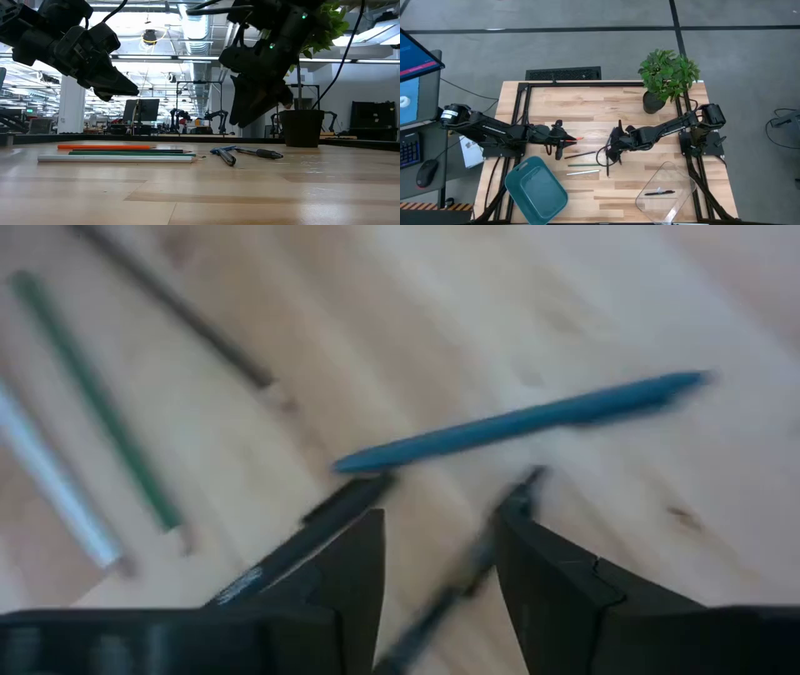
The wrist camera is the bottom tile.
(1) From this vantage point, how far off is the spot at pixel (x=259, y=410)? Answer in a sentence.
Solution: The spot at pixel (x=259, y=410) is at a depth of 17.6 cm.
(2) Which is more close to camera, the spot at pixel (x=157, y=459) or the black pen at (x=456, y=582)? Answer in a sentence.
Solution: In the depth comparison of the spot at pixel (x=157, y=459) and the black pen at (x=456, y=582), the closer one is the black pen at (x=456, y=582).
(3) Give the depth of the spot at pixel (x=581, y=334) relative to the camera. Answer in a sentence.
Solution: From the lens, the spot at pixel (x=581, y=334) is about 16.3 cm away.
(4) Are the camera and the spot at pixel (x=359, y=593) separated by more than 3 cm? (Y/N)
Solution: Y.
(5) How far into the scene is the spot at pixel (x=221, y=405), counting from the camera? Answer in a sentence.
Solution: The camera sees the spot at pixel (x=221, y=405) at a depth of 17.8 cm.
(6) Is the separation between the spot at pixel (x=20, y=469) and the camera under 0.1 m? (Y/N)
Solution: N.
